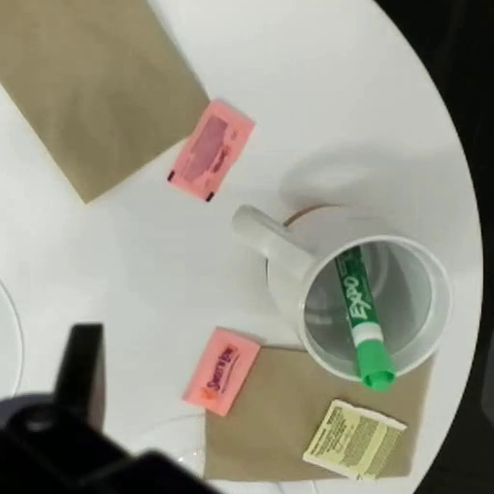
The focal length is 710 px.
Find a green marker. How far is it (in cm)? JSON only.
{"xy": [365, 313], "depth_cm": 41.6}
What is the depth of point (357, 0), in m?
0.457
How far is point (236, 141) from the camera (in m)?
0.474
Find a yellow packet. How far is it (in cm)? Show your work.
Location: (355, 439)
Edges: (341, 476), (367, 409)
Apparent span = √((367 - 341)² + (476 - 409)²) = 72 px
True span ≈ 5.7 cm
Distance from the camera = focal length · true span / apparent span = 710 · 5.7 / 72 = 56.2 cm
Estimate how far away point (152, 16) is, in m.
0.448
